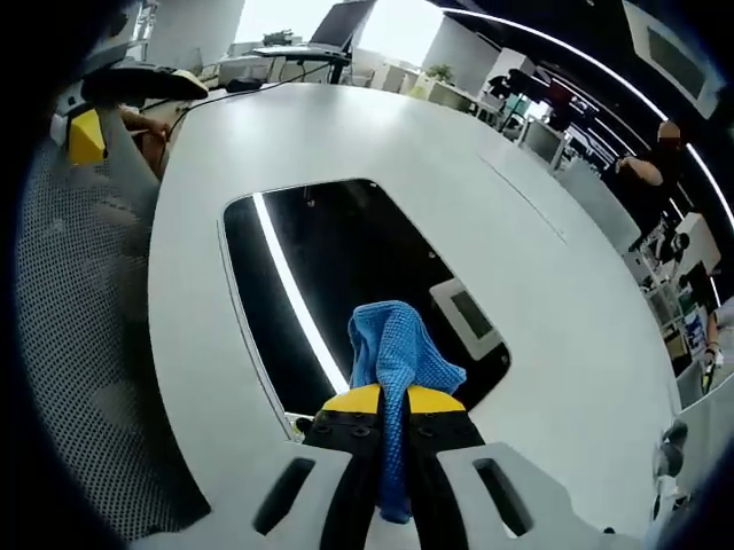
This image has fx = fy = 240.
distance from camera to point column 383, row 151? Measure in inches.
Looks like 12in.
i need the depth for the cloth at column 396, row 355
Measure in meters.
0.11m from the camera.
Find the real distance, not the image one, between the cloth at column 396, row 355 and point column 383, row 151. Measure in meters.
They're about 0.30m apart.
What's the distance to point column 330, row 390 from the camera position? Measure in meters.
It's about 0.12m away.
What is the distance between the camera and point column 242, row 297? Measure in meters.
Estimated at 0.13m.
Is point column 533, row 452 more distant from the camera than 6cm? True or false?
true
